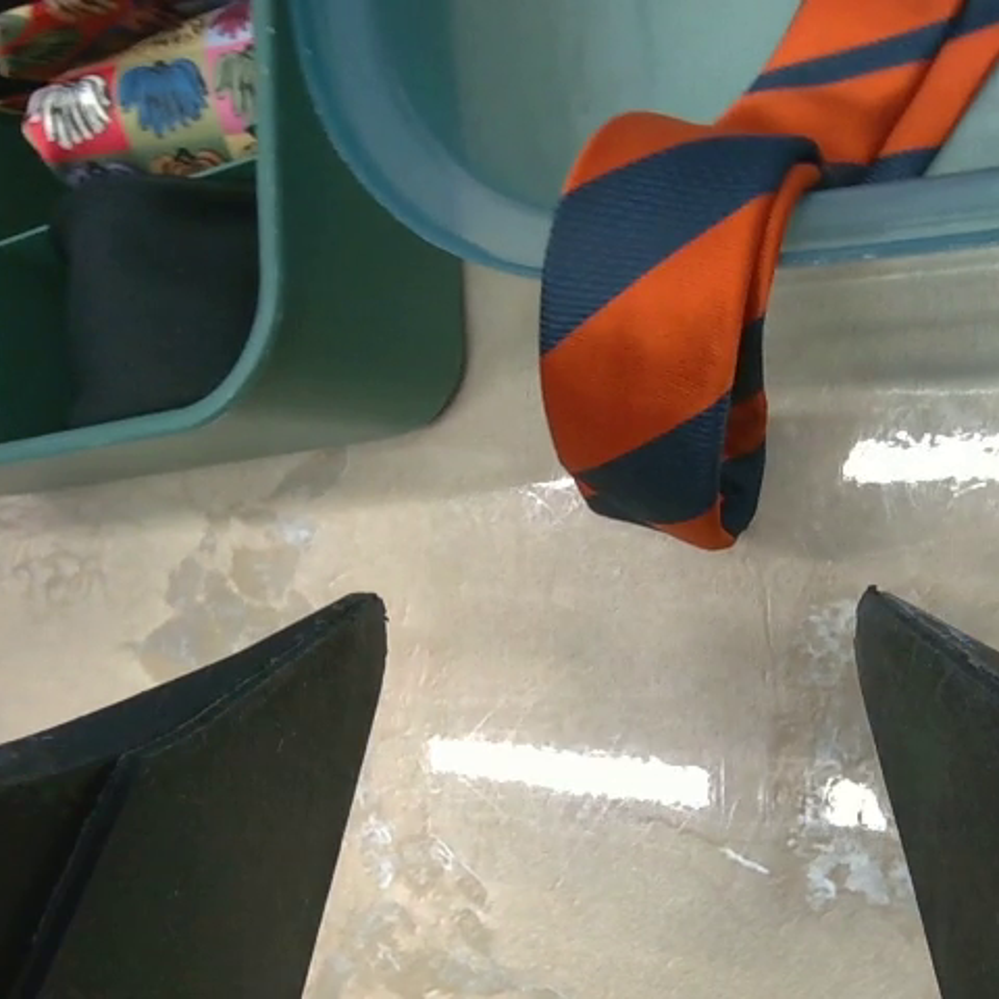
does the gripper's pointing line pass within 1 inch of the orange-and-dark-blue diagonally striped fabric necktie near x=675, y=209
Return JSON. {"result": false}
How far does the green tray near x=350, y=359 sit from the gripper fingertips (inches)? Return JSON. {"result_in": 4}
